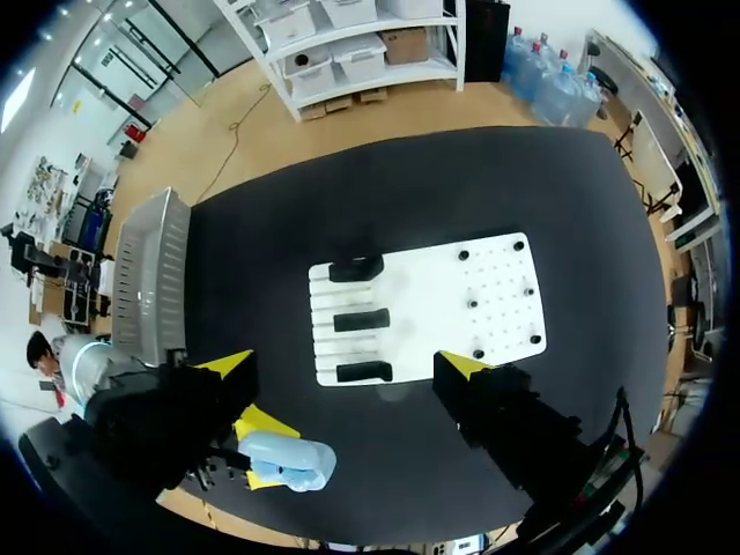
Looking at the spot at pixel (191, 95) and the spot at pixel (414, 236), the camera sits closer to the spot at pixel (414, 236).
The camera sees the spot at pixel (519, 376) at a depth of 2.6 inches.
Between the spot at pixel (438, 431) and the spot at pixel (274, 415), the one closer to the camera is the spot at pixel (438, 431).
Going straight from the spot at pixel (519, 376) to the spot at pixel (282, 392) covers 12.1 inches.
The distance of the spot at pixel (191, 95) from the spot at pixel (414, 236) is about 145.1 inches.
